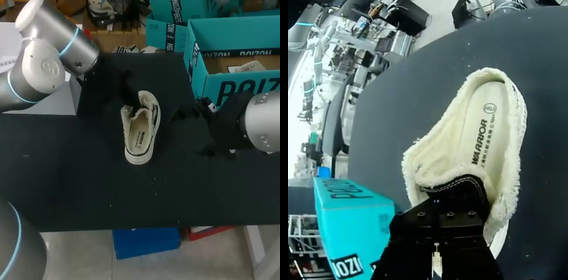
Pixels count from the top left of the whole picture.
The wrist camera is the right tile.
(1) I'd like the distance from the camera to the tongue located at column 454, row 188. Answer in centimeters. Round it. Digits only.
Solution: 11
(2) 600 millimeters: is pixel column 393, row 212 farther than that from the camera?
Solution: no
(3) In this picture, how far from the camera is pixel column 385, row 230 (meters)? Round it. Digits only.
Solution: 0.26
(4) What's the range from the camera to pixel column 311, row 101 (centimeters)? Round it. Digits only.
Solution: 103
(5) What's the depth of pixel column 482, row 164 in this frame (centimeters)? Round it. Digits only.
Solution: 15
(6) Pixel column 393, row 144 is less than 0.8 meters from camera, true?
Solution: yes
